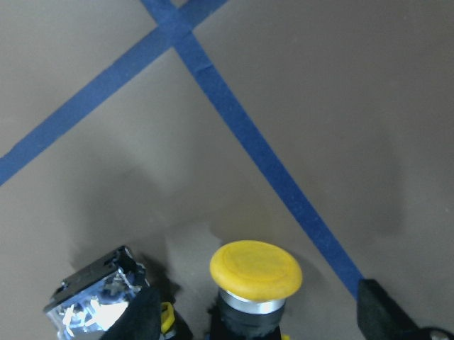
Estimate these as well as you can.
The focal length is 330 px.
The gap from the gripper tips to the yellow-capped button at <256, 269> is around 2.9 centimeters.
